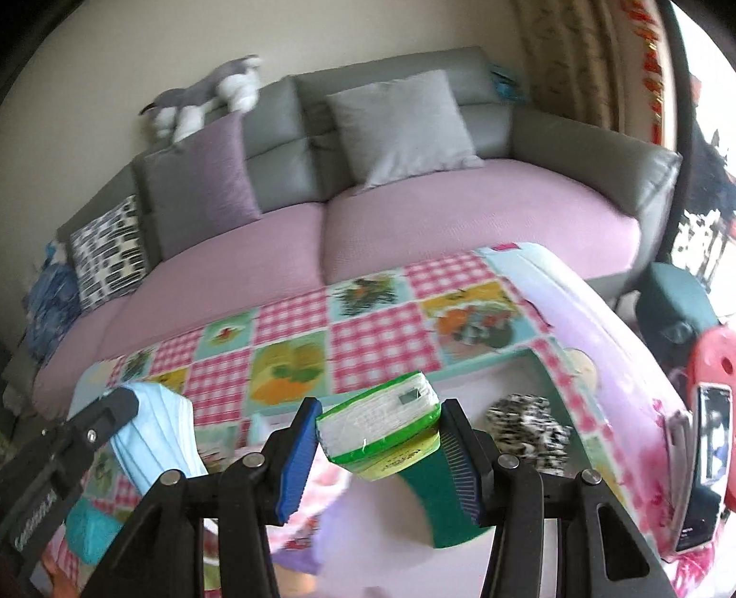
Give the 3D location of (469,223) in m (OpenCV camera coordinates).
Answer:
(0.197, -0.152, 0.540)

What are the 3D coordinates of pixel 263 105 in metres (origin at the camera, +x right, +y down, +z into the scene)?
(-0.394, -0.736, 0.878)

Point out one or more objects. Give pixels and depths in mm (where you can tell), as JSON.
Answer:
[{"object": "leopard-print scrunchie", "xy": [527, 427], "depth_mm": 187}, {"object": "green sponge", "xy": [439, 511], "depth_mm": 163}, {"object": "shallow tray", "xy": [496, 366], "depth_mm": 261}, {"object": "teal cloth", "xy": [88, 532]}, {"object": "phone", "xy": [706, 463]}]

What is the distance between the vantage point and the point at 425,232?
0.548 metres

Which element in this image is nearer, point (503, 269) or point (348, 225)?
point (503, 269)

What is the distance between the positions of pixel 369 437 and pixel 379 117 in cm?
89.7

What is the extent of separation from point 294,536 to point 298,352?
0.238 metres

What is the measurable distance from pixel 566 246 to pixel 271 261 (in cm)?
63.2

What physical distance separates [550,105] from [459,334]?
141.2 centimetres

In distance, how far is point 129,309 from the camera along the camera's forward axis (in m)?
0.696

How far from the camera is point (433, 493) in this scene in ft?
0.575

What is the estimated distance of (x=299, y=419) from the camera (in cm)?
9.8

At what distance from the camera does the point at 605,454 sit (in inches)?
6.62

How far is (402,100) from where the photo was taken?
2.469 feet

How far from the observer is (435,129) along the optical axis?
2.490 feet

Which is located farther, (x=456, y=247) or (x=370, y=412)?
(x=456, y=247)

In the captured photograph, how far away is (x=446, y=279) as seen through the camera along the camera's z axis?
41.4 cm

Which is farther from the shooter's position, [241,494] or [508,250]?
[508,250]
